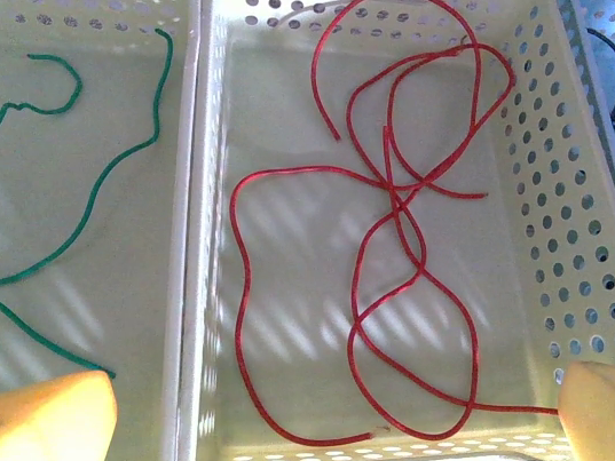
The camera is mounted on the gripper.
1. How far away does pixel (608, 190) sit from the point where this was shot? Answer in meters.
Approximately 0.223m
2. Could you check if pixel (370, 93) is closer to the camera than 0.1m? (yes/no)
No
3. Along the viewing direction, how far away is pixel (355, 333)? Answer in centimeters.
Approximately 25.7cm
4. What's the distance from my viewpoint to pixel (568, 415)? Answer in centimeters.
Approximately 8.9cm
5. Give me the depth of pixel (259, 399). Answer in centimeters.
Approximately 23.8cm
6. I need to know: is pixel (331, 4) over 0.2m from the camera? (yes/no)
Yes
